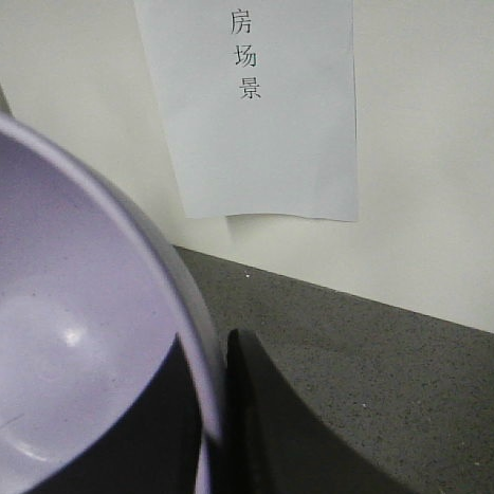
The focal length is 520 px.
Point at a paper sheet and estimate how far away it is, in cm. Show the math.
Pixel: (253, 76)
Opposite edges: (161, 110), (354, 110)
Apparent size = 354 - 161 = 193 px
Real size ≈ 20.1 cm
Depth = focal length * real size / apparent size = 520 * 20.1 / 193 = 54.2 cm
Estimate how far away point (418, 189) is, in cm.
51.0
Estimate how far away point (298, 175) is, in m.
0.566
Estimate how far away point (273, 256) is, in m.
0.691
